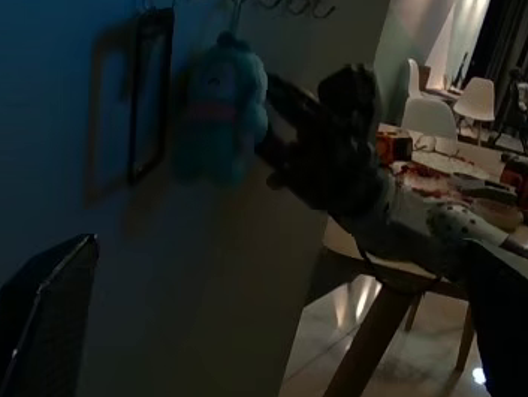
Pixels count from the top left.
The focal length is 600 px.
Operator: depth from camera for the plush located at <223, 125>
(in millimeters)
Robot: around 417 mm
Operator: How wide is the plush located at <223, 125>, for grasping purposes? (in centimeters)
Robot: around 5.8 cm
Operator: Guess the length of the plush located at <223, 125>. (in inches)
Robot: around 4.0 in
